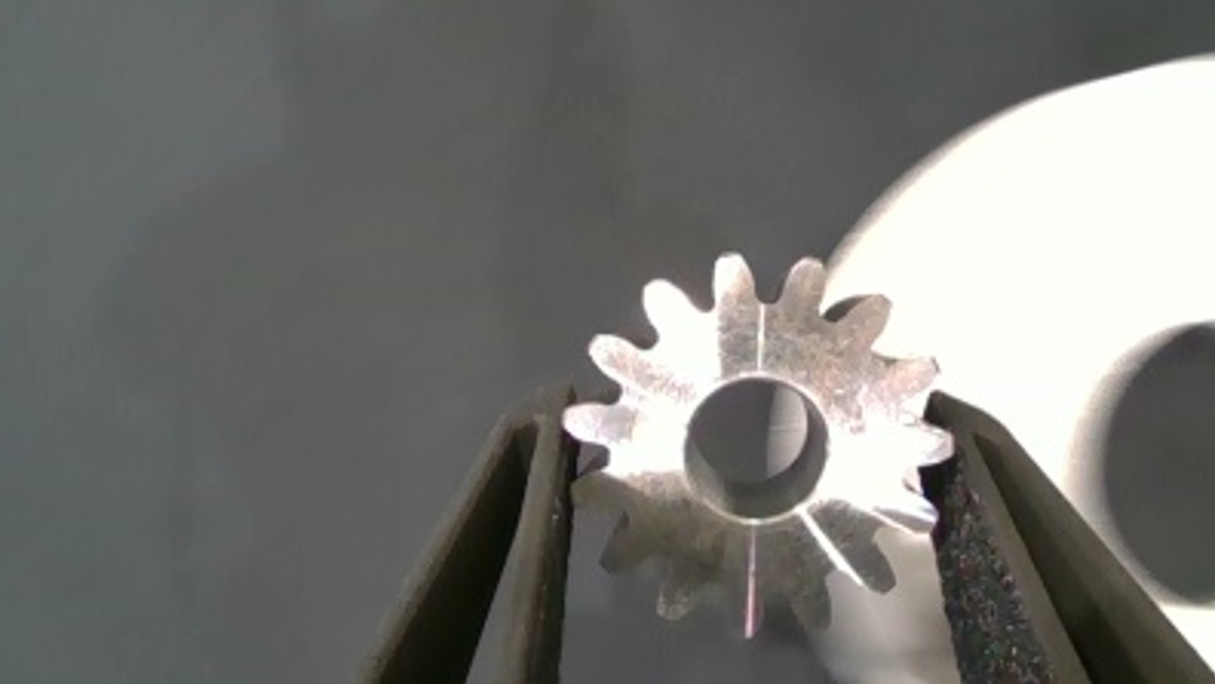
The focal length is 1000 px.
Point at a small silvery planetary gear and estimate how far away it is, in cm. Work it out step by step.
Position in the image: (759, 538)
Edge pixels: (727, 255), (787, 600)
Apparent size = √((787 - 727)² + (600 - 255)²) = 350 px
Actual size ≈ 3.8 cm
Depth = focal length · actual size / apparent size = 1000 · 3.8 / 350 = 10.9 cm
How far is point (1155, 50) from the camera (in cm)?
17.4
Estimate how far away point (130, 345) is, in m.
0.195
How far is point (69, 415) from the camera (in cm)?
19.7
